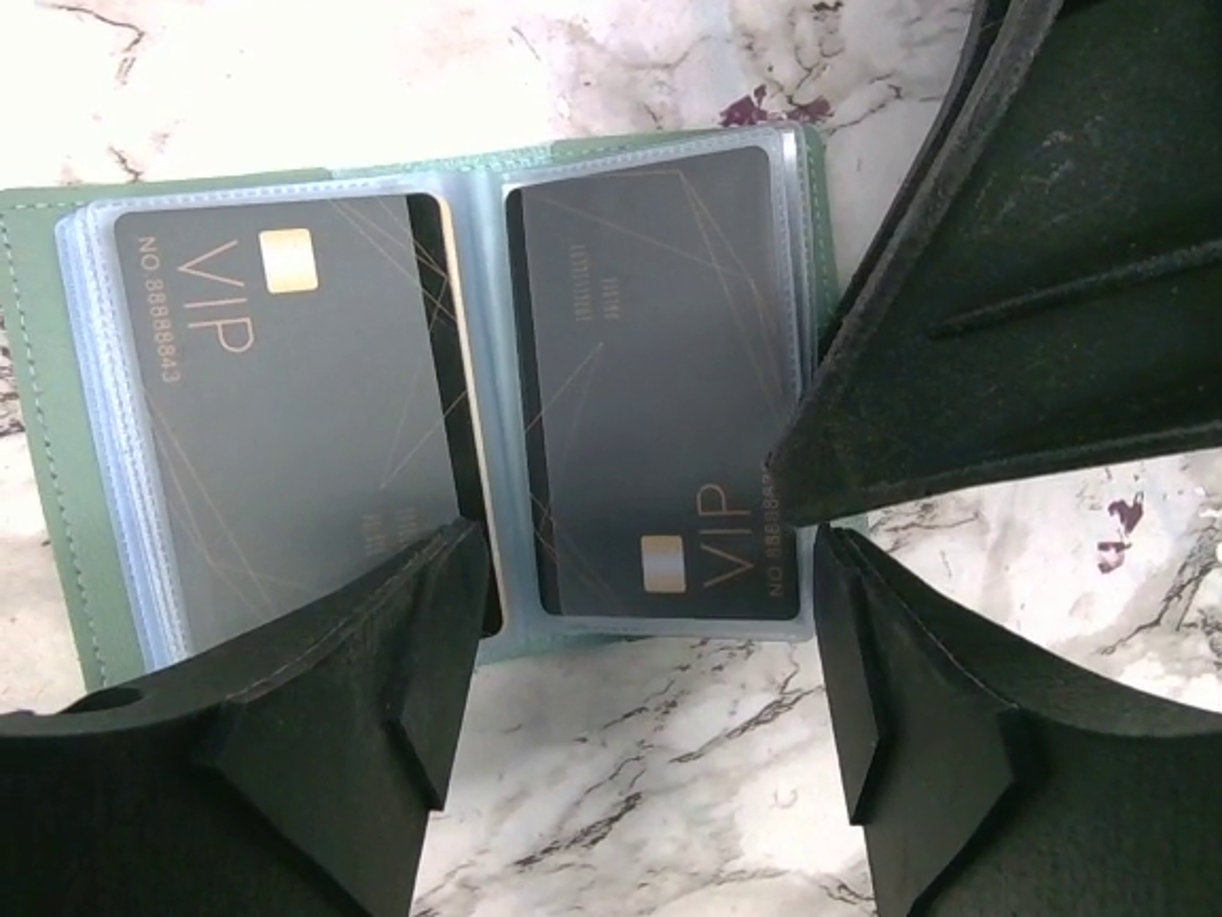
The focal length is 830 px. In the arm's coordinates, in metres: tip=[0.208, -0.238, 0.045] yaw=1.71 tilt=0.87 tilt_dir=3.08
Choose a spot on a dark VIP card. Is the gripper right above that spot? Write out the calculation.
Dark VIP card: pixel (657, 335)
Where the gripper would land: (638, 540)
Offset right in the picture ≈ 0.003 m
Offset up in the picture ≈ 0.039 m
Picture right, in the arm's axes = (cos(yaw), sin(yaw)) = (cos(1.71), sin(1.71)) = (-0.139, 0.990)
Picture up, in the arm's axes = (-sin(yaw), cos(yaw)) = (-0.990, -0.139)
Move = offset right · picture right + offset up · picture up = 0.003 · (-0.139, 0.990) + 0.039 · (-0.990, -0.139) = (-0.039, -0.002) m
Goal = tip + move = (0.208, -0.238) + (-0.039, -0.002) = (0.169, -0.240) m
Length of the move = √((-0.039)² + (-0.002)²) = 0.039 m
Lined up (within 0.02 m)? 0.039 ≥ 0.02, so no
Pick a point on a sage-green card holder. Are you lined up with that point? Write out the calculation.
Sage-green card holder: pixel (293, 369)
Where the gripper would land: (638, 540)
Offset right in the picture ≈ -0.061 m
Offset up in the picture ≈ 0.033 m
Picture right, in the arm's axes = (cos(yaw), sin(yaw)) = (cos(1.71), sin(1.71)) = (-0.139, 0.990)
Picture up, in the arm's axes = (-sin(yaw), cos(yaw)) = (-0.990, -0.139)
Move = offset right · picture right + offset up · picture up = -0.061 · (-0.139, 0.990) + 0.033 · (-0.990, -0.139) = (-0.024, -0.065) m
Goal = tip + move = (0.208, -0.238) + (-0.024, -0.065) = (0.184, -0.303) m
Length of the move = √((-0.024)² + (-0.065)²) = 0.069 m
Lined up (within 0.02 m)? 0.069 ≥ 0.02, so no
